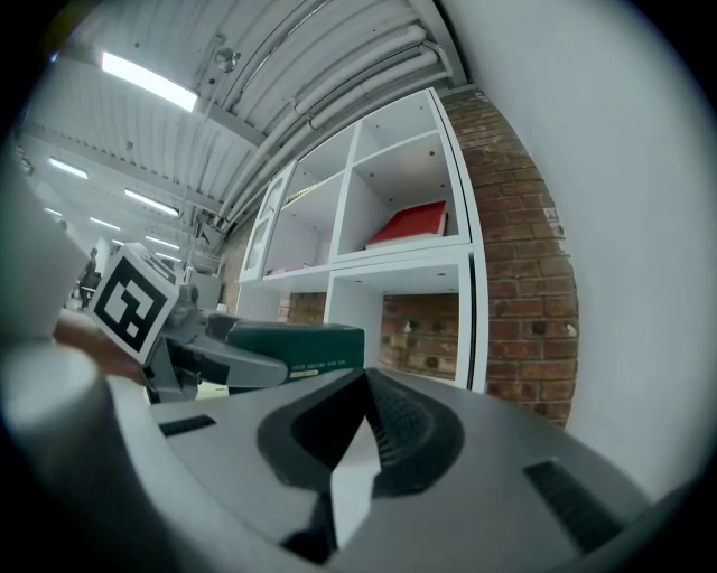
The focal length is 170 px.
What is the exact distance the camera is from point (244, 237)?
7.189 feet

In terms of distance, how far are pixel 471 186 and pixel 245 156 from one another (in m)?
2.68

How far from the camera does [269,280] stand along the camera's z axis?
60.1cm

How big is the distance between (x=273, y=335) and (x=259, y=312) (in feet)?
2.82

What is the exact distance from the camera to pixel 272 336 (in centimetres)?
15.0

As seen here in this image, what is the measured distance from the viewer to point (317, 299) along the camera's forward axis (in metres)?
0.87

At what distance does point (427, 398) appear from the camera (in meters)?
0.06

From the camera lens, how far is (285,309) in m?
1.04

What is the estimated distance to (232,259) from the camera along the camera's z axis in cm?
242.0

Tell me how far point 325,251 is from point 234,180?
2660 mm

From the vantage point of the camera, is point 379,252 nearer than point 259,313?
Yes

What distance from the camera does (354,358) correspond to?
0.20 meters

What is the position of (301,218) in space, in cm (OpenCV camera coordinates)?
(-28.1, -31.5, 74.1)

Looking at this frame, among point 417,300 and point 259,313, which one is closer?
point 417,300

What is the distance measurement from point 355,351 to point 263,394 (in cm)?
15.2

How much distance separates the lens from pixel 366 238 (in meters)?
0.48

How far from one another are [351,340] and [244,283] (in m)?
0.82

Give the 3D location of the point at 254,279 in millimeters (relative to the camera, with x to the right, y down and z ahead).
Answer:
(-438, -26, 627)

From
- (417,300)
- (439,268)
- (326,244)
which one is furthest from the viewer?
(326,244)

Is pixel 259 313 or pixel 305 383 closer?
pixel 305 383

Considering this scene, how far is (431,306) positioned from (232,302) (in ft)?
7.65

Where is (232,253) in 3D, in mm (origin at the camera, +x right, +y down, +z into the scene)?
(-2279, -567, 2538)

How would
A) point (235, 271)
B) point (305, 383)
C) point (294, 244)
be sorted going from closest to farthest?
point (305, 383) < point (294, 244) < point (235, 271)
